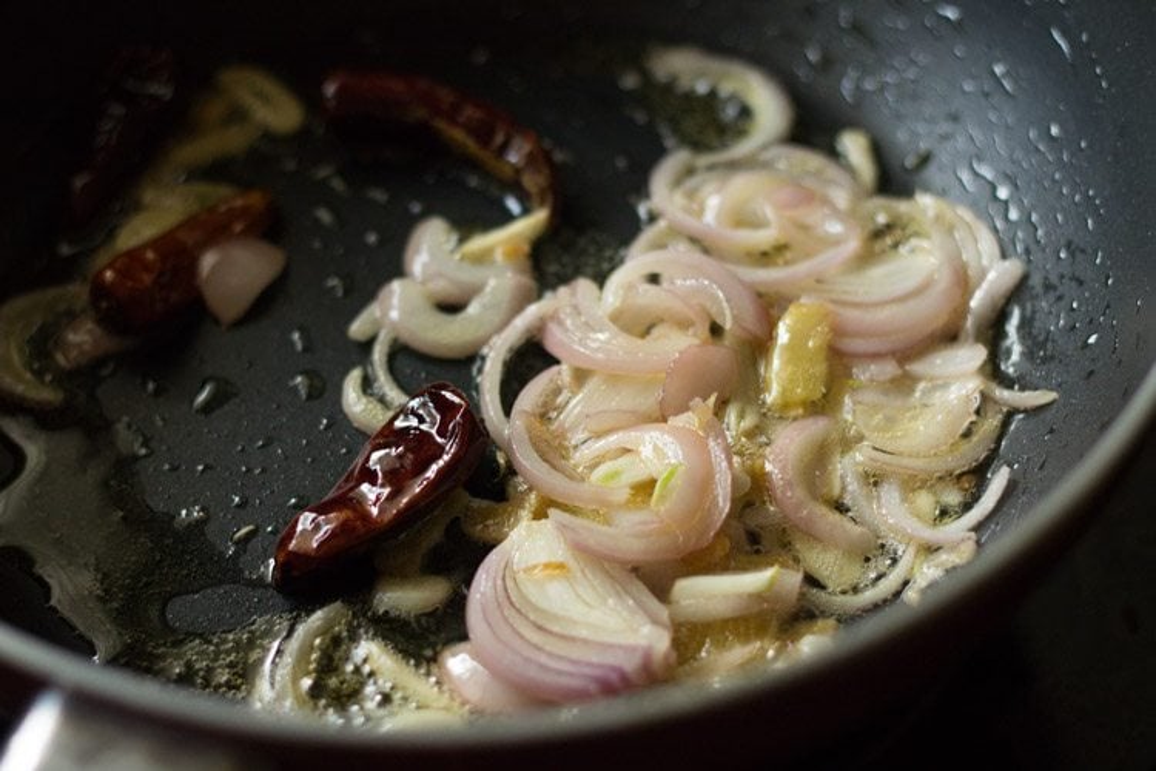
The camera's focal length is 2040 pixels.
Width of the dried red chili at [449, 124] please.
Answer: about 1.0 cm
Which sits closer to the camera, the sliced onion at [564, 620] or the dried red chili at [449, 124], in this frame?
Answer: the sliced onion
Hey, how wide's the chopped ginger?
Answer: about 1.0 cm
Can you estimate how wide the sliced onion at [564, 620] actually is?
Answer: about 2.4 cm
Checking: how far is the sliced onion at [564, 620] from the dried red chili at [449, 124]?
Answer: about 12.8 cm
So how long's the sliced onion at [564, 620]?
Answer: about 3.5 cm
